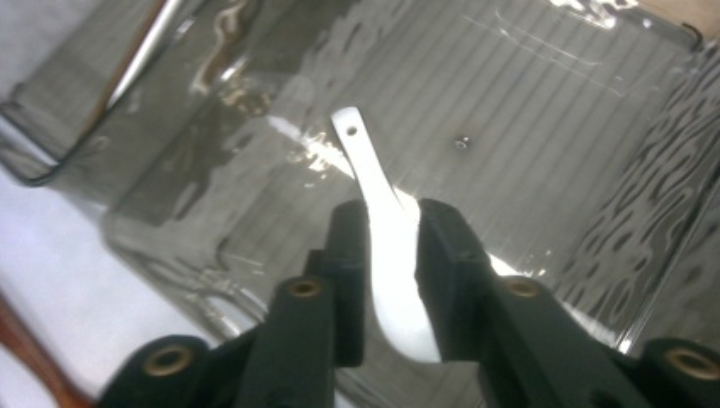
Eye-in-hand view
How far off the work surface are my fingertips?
approximately 0.071 m
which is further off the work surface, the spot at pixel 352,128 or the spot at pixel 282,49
the spot at pixel 282,49
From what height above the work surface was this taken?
approximately 0.182 m
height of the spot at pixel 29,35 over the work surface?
approximately 0.016 m
